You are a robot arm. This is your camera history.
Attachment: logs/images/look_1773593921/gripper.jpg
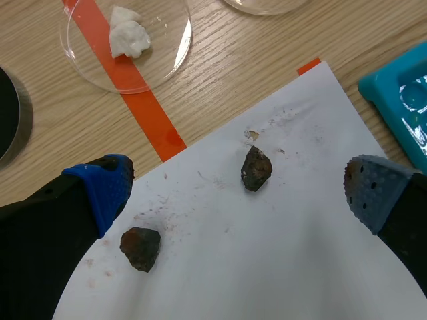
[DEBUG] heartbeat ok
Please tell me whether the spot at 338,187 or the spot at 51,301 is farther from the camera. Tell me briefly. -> Farther: the spot at 338,187
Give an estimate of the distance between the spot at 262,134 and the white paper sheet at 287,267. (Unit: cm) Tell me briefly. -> Somewhere around 9.4 cm.
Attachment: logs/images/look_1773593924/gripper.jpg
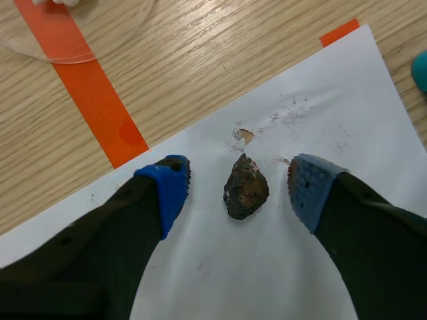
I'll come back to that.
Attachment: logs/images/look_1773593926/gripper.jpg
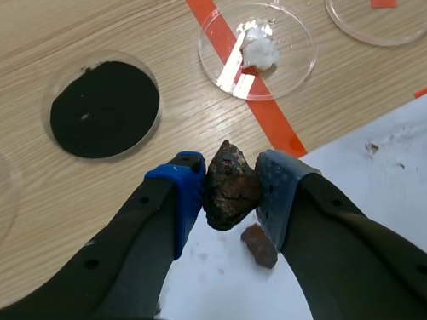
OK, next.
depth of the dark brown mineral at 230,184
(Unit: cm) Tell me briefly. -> The camera is 14.2 cm from the dark brown mineral at 230,184.
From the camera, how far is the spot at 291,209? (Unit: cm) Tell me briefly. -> It's about 12.1 cm away.
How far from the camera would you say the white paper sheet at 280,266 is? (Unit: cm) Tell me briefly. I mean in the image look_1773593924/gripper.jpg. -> Depth: 13.1 cm.
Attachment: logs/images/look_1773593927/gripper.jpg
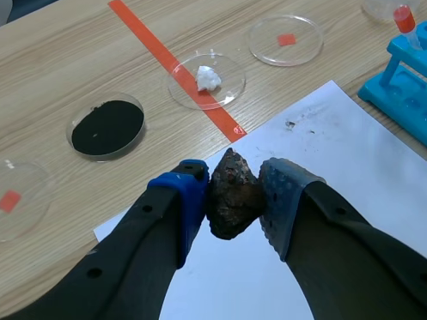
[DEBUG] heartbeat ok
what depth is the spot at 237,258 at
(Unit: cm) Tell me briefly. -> Roughly 28.7 cm.
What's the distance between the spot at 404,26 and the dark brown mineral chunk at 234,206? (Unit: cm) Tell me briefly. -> They're about 23.1 cm apart.
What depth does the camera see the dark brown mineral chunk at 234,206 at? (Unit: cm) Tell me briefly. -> Roughly 14.0 cm.
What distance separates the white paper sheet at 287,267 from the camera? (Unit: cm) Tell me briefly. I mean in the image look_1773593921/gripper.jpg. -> It's roughly 17.9 cm from the lens.
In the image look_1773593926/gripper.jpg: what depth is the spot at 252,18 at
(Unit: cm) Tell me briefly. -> Maybe 27.8 cm.
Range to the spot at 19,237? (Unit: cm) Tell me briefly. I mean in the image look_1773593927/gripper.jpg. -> About 31.2 cm from the camera.
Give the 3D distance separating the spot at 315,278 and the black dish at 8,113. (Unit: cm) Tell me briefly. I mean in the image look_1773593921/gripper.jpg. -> It comes to 24.0 cm.
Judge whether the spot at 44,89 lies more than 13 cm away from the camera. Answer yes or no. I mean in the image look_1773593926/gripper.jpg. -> Yes.
